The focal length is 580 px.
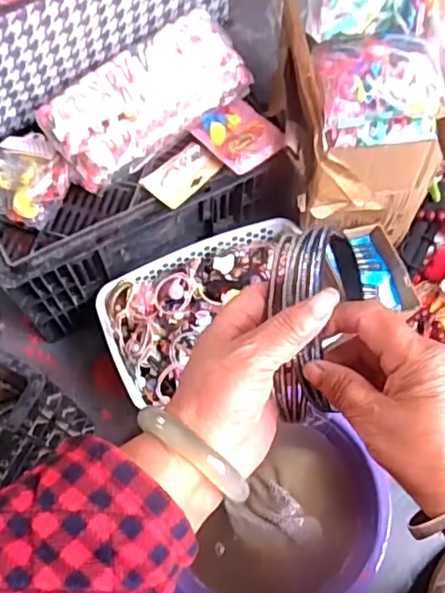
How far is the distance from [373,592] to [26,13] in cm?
75.8

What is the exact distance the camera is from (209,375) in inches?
11.70

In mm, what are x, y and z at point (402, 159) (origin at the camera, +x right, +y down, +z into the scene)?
(204, -145, 701)

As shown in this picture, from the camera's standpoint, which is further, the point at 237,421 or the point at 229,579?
the point at 229,579

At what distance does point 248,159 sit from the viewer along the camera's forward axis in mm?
729

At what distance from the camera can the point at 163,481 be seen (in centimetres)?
27.9

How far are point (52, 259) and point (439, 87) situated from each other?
46.6 cm

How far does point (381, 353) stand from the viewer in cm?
30.0

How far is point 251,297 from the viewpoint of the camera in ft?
1.157

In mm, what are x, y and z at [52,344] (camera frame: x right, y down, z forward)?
(-251, 77, 863)

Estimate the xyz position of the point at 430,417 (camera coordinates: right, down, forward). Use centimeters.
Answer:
(10.1, 6.0, 27.3)

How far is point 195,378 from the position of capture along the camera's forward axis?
0.302 m

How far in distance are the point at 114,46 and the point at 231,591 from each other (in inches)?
25.89

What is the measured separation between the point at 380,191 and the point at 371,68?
132mm

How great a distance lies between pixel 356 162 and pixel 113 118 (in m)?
0.272

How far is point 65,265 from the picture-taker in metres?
0.737

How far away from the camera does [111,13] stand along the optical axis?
0.694m

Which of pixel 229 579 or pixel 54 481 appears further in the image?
pixel 229 579

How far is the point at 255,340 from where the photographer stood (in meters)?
0.305
